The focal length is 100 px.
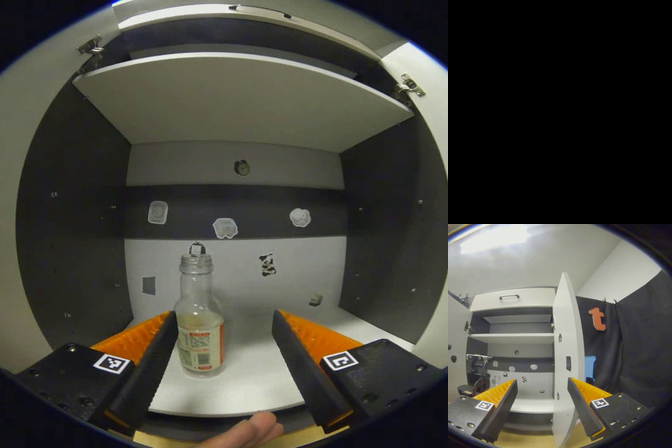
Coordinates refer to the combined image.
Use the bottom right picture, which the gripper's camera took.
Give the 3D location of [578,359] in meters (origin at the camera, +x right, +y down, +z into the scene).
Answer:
(0.035, 0.048, 0.178)

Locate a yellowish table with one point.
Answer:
(530,440)

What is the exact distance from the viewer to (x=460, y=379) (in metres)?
0.231

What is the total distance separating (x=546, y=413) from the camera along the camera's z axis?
1.253 feet

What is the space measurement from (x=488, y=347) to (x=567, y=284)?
0.671 meters

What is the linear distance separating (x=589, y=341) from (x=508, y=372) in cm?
71.7

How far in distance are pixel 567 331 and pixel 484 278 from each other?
2367 millimetres

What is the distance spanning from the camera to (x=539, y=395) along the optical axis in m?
0.600

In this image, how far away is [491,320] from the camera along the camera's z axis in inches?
21.70

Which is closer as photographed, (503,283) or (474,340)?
(474,340)

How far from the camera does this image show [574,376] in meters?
0.189

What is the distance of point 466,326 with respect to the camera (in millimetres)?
328

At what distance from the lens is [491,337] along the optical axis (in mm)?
411

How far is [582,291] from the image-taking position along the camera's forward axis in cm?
215.8

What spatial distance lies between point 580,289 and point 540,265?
1.244 m

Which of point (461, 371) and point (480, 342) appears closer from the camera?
point (461, 371)

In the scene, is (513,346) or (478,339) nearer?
(478,339)

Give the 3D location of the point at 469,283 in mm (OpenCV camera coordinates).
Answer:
(-1941, -1439, 1243)
